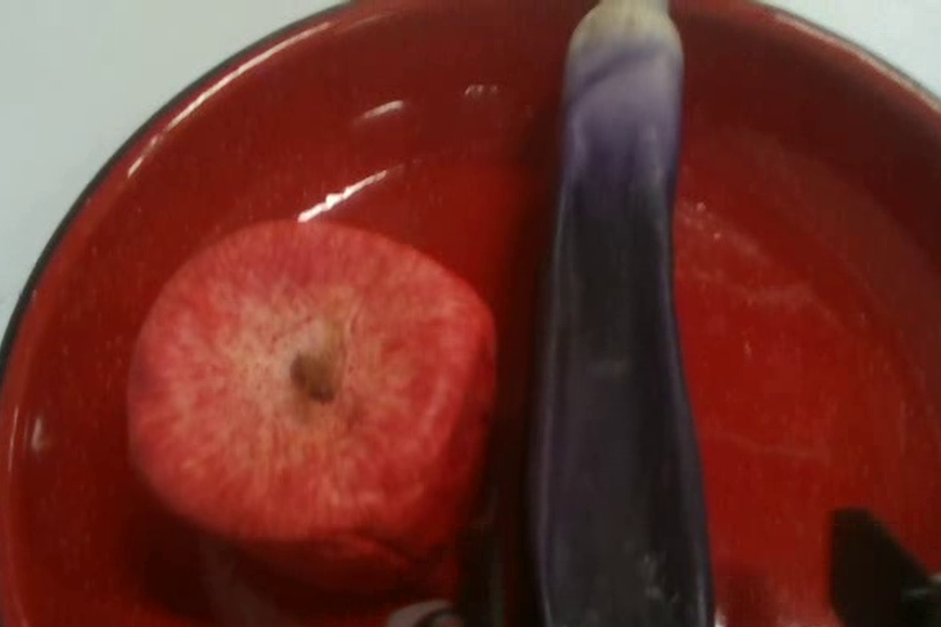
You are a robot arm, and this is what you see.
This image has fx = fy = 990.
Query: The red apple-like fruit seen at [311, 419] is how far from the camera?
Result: ~7.1 in
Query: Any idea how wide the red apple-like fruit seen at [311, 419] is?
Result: ~2.8 in
